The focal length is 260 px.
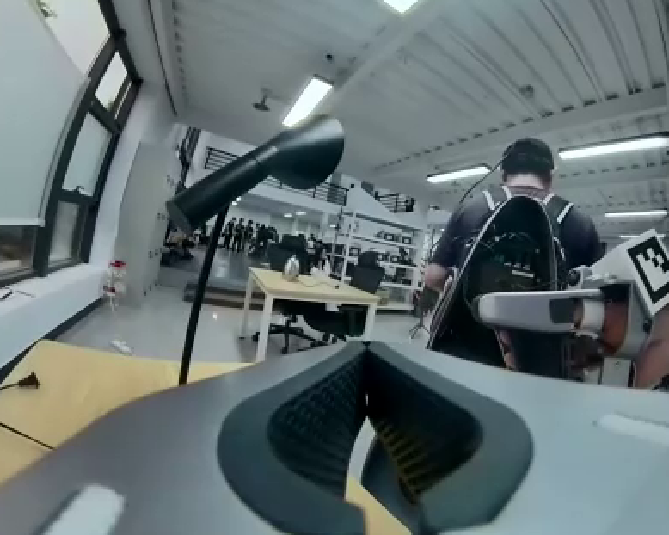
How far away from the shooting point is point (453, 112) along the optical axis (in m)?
2.468

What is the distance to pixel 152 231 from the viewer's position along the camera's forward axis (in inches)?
103.22

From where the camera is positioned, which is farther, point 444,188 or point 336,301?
point 444,188

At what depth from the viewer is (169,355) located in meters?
2.037

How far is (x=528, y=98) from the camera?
1816 millimetres

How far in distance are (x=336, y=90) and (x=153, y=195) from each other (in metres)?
2.303

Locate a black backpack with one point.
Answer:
(518,265)

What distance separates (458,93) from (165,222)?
3901 millimetres

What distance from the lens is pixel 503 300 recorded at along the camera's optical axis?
0.679 feet

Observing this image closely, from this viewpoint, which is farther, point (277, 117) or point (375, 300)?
point (277, 117)

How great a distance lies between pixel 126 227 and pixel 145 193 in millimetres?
430

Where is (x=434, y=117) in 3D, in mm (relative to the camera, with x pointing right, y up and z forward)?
(1221, 1821, 2695)

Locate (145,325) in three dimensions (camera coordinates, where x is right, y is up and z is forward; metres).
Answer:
(-1.875, -0.642, 2.365)

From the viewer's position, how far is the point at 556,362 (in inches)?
7.35

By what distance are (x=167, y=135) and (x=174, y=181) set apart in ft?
3.654

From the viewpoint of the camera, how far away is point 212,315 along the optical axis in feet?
10.569

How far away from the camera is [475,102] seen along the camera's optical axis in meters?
2.160

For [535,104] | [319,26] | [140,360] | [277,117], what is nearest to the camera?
[140,360]
